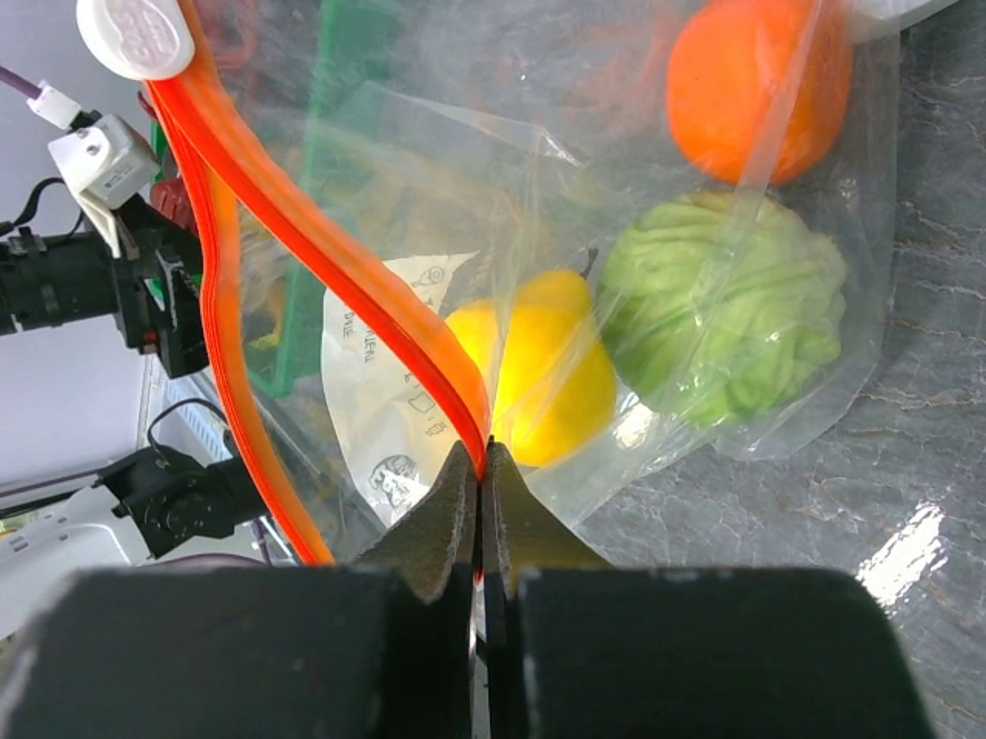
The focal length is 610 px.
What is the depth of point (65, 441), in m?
0.771
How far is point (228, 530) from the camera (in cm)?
53.2
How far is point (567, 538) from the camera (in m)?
0.087
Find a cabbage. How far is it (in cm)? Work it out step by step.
Location: (720, 316)
Edges: (596, 300), (840, 319)
Apparent size = sqrt((840 - 596)^2 + (319 - 300)^2) = 245 px
Physical size: about 9.1 cm
Depth = focal length * physical size / apparent size = 610 * 9.1 / 245 = 22.7 cm
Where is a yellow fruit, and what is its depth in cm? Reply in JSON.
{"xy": [556, 388], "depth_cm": 24.3}
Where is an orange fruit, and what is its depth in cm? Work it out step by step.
Location: (734, 54)
Edges: (667, 92), (848, 92)
Apparent size = 848 - 667 = 181 px
Physical size: about 6.7 cm
Depth = focal length * physical size / apparent size = 610 * 6.7 / 181 = 22.6 cm
